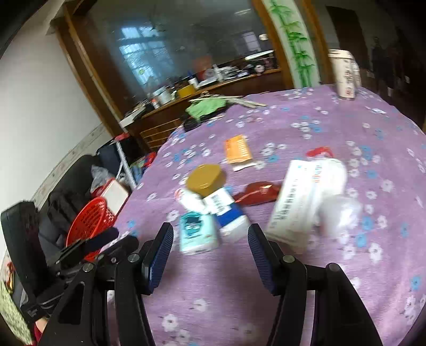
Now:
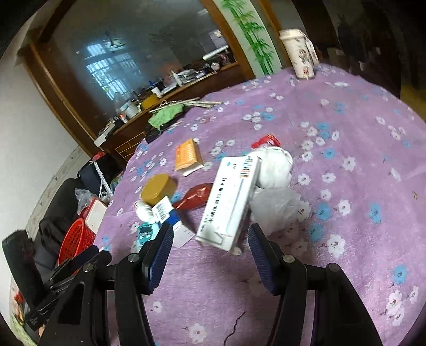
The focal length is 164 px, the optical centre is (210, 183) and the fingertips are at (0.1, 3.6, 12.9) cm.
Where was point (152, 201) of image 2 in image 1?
[201, 191]
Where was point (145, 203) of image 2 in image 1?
[193, 192]
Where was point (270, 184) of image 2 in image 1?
[332, 192]
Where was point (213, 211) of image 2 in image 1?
[285, 210]
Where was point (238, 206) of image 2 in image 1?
[312, 208]
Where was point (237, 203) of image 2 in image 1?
[311, 205]
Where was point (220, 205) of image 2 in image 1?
[294, 204]
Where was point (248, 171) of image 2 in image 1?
[318, 177]
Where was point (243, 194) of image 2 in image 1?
[316, 197]
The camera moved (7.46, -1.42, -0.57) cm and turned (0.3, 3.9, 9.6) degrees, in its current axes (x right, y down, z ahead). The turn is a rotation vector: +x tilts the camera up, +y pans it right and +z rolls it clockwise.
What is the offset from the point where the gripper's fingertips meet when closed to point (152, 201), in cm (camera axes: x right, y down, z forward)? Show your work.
Same point in image 1: (201, 191)
Lens distortion: too large to triangulate
Estimated depth ≈ 29.0 cm
Right of the camera ≈ -10.8 cm
Down from the camera ≈ 3.2 cm
Offset = (right, down, depth) - fingertips = (-10.8, 3.2, 29.0) - (0.1, 3.6, 12.9) = (-10.9, -0.4, 16.1) cm
Would closing now pinch that exact spot? no
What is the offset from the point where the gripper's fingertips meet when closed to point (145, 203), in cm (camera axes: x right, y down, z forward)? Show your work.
Same point in image 1: (193, 192)
Lens distortion: too large to triangulate
Estimated depth ≈ 29.1 cm
Right of the camera ≈ -12.2 cm
Down from the camera ≈ 3.7 cm
Offset = (right, down, depth) - fingertips = (-12.2, 3.7, 29.1) - (0.1, 3.6, 12.9) = (-12.3, 0.1, 16.2) cm
Would closing now pinch that exact spot? no
